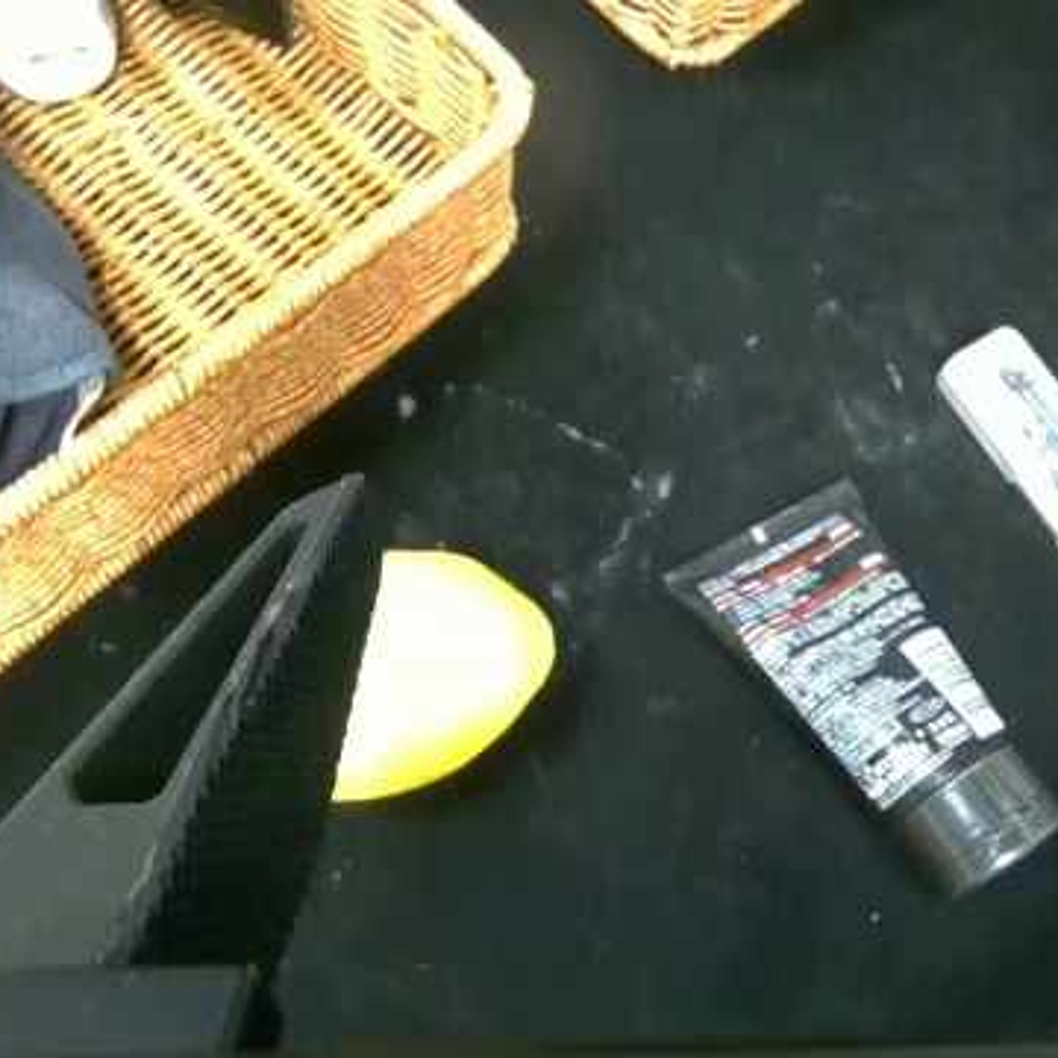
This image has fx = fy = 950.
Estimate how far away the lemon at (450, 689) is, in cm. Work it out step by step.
Actual span ≈ 6.0 cm
Endpoints: (431, 783), (478, 562)
Apparent span = √((478 - 431)² + (783 - 562)²) = 226 px
Distance = focal length × actual span / apparent span = 950 × 6.0 / 226 = 25.2 cm
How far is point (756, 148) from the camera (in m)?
0.379
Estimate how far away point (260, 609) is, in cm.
9.6
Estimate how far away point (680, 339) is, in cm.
34.5
